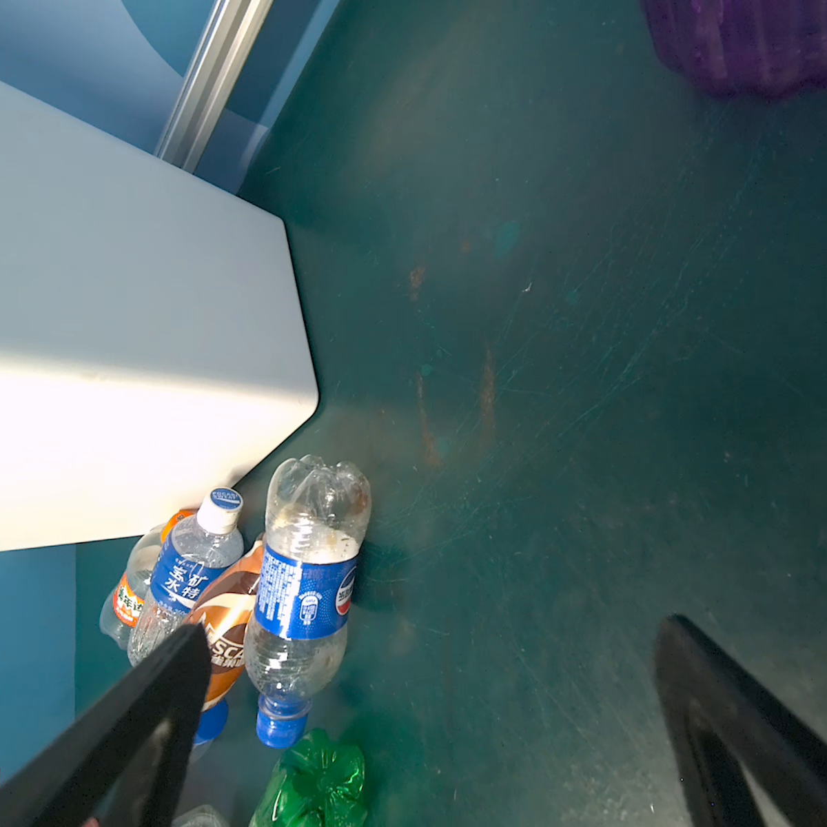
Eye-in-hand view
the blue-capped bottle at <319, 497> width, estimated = 0.054 m.
